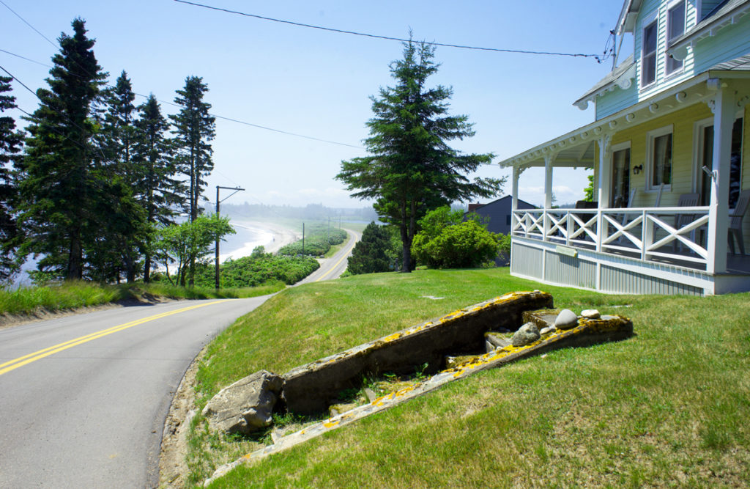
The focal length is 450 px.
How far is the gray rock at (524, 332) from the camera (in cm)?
502.7
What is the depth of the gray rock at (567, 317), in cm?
500.8
